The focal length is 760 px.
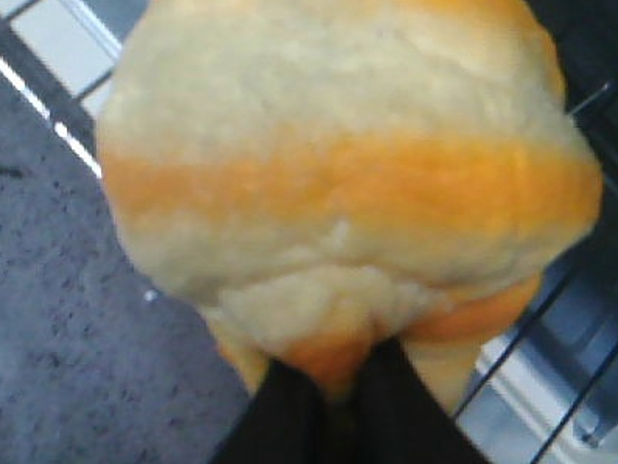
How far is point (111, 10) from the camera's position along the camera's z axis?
22.1cm

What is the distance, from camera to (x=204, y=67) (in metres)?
0.107

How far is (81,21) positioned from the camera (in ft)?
0.721

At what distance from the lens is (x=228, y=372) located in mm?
251

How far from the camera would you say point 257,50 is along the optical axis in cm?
10.6

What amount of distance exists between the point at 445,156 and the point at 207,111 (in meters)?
0.033

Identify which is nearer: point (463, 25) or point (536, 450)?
point (463, 25)

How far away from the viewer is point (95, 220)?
24.7 cm

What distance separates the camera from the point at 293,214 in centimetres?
10.2

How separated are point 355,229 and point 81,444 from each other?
0.164m

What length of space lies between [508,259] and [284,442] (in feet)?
0.140

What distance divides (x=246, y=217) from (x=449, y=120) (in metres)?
0.031

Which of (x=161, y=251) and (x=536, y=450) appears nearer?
(x=161, y=251)

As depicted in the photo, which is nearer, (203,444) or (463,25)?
(463,25)

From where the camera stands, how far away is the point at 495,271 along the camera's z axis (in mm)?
108

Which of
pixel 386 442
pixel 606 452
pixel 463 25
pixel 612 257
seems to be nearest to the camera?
pixel 386 442

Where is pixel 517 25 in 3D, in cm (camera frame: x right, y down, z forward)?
(3.1, -3.1, 11.2)

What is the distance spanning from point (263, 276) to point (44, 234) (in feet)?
0.514

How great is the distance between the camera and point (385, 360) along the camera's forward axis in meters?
0.103

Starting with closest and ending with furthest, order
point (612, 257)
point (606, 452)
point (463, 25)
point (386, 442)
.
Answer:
point (386, 442) < point (463, 25) < point (606, 452) < point (612, 257)

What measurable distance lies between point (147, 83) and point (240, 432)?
5.1 centimetres

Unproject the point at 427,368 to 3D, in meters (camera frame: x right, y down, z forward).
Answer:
(0.018, 0.020, 0.114)

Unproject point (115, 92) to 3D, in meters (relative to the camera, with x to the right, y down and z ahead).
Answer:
(-0.028, -0.021, 0.113)
